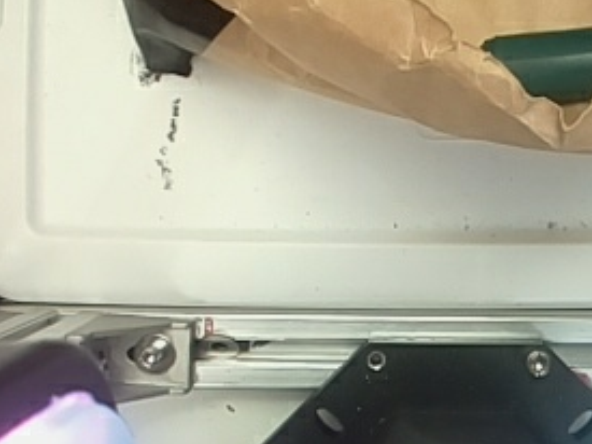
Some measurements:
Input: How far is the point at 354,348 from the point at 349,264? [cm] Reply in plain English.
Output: Straight line: 3.2 centimeters.
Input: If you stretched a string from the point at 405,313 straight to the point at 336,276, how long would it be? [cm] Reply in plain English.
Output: Just about 3.0 centimeters.
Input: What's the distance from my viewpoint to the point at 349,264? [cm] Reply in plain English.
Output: 27.8 centimeters or so.
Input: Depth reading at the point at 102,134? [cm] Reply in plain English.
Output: About 28.8 centimeters.
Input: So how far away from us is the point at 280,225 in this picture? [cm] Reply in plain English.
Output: I'd say 28.1 centimeters.
